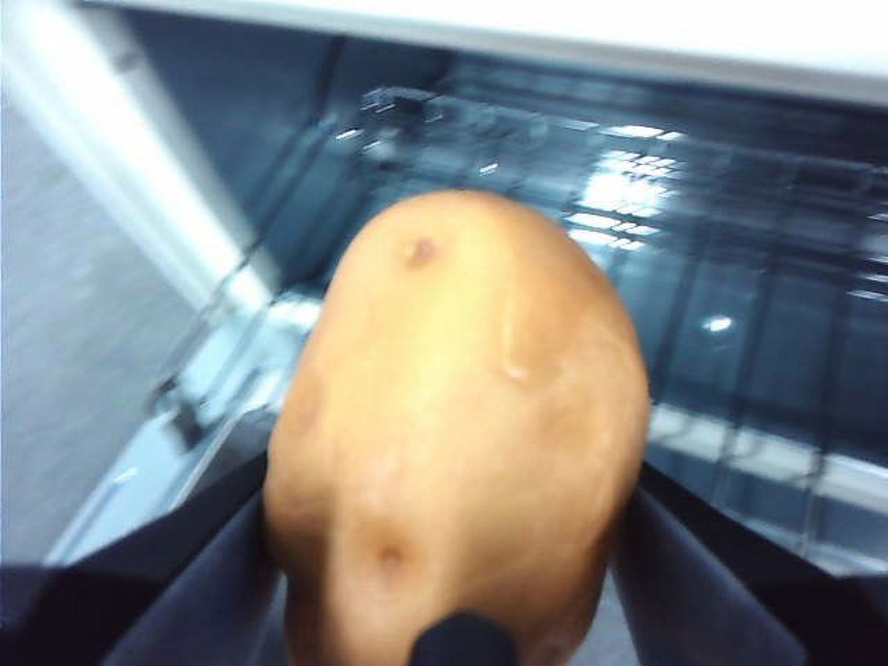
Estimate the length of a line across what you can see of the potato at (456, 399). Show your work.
Actual size ≈ 6.0 cm
Edge pixels: (456, 190), (456, 611)
Size in pixels = 611 - 190 = 421 px
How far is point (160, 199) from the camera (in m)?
0.22
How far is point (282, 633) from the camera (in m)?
0.16
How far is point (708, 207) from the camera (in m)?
0.27
